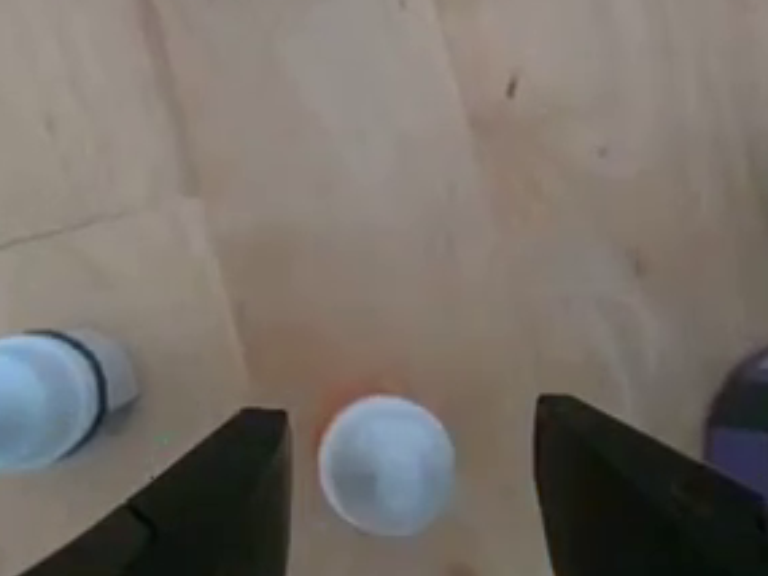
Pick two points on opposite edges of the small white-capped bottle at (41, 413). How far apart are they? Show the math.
Real size ≈ 1.7 cm
Edge pixels: (5, 341), (63, 457)
Size in the image = √((63 - 5)² + (457 - 341)²) = 130 px
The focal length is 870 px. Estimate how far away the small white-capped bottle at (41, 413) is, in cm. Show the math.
Distance from the camera = focal length × real size / size in the image = 870 × 1.7 / 130 = 11.4 cm
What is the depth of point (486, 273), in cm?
14.9
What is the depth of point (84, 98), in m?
0.150
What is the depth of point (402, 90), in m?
0.150
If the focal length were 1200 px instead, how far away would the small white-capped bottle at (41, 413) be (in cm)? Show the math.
Distance from the camera = focal length × real size / size in the image = 1200 × 1.7 / 130 = 15.7 cm
